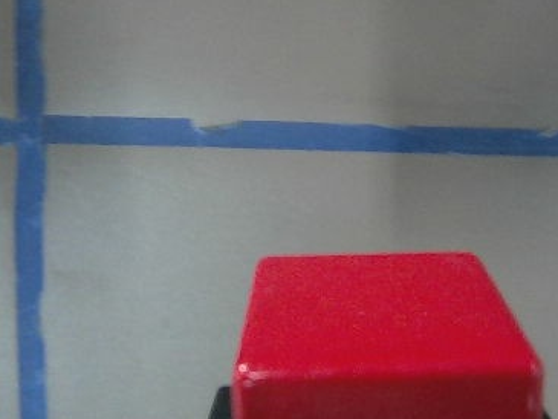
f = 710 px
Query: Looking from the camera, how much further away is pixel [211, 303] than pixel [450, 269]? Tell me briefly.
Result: 6.0 inches more distance.
